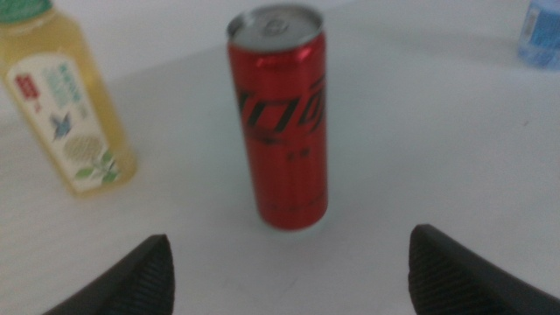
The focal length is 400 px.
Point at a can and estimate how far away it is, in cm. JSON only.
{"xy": [282, 118], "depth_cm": 22.1}
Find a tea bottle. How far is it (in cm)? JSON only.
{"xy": [65, 104], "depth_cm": 28.3}
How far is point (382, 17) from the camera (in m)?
0.580
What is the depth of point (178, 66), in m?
0.531
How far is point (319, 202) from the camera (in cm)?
28.4
